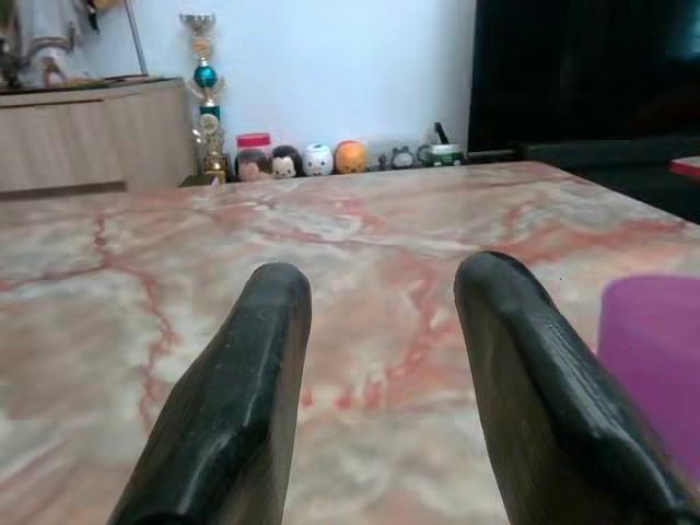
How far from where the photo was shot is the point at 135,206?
704 millimetres

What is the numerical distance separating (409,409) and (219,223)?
1.396 ft

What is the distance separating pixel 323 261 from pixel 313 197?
247 mm

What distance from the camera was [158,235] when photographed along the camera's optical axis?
0.58 metres

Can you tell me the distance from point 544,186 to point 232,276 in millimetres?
509

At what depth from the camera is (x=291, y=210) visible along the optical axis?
643 millimetres

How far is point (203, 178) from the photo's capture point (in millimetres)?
1208

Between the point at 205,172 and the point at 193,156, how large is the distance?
0.06 m

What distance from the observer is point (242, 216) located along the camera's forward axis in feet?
2.06

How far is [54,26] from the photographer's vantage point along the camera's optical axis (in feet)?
3.35

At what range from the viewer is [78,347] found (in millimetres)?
350

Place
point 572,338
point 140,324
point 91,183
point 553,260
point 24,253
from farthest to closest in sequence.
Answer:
1. point 91,183
2. point 24,253
3. point 553,260
4. point 140,324
5. point 572,338

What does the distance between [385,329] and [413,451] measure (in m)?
0.12

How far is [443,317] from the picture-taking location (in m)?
0.36

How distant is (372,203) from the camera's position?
65.2 centimetres

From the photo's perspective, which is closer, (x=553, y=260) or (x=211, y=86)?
(x=553, y=260)

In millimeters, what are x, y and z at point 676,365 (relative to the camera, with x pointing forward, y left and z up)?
(181, -132, -43)

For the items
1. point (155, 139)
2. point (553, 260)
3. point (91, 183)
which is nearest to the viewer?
point (553, 260)

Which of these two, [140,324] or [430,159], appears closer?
[140,324]

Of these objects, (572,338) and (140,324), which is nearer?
(572,338)

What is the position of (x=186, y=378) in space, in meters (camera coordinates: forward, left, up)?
(0.065, 0.025, -0.018)

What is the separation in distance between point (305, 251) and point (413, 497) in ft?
1.07

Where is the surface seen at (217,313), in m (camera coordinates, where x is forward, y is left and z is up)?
(0.386, 0.121, -0.046)
